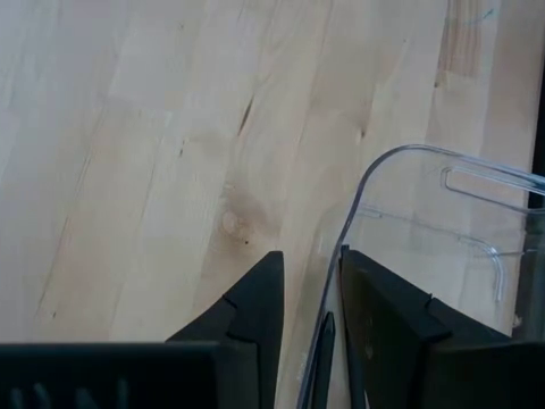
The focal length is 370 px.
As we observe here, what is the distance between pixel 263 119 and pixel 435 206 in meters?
0.145

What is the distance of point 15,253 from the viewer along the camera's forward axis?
0.781 ft

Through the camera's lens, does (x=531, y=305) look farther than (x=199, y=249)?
Yes

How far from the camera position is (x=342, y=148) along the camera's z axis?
275 mm

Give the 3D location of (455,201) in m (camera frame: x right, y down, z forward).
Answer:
(0.142, -0.002, 0.281)

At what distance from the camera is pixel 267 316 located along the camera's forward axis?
0.224ft

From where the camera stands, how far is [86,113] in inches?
10.09

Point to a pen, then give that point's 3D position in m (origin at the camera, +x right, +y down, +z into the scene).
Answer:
(325,348), at (0.036, 0.098, 0.249)

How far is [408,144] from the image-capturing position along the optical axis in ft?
0.927

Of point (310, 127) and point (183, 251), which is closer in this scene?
point (183, 251)

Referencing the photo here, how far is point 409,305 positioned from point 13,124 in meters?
0.280

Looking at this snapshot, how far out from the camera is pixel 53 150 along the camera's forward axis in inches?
9.85

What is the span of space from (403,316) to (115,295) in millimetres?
221

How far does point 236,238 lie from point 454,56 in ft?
0.756

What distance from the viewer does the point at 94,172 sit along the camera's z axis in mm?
251

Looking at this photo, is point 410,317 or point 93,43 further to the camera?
point 93,43

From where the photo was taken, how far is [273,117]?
0.892ft

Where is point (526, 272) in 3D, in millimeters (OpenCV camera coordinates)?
(198, 53, 282)
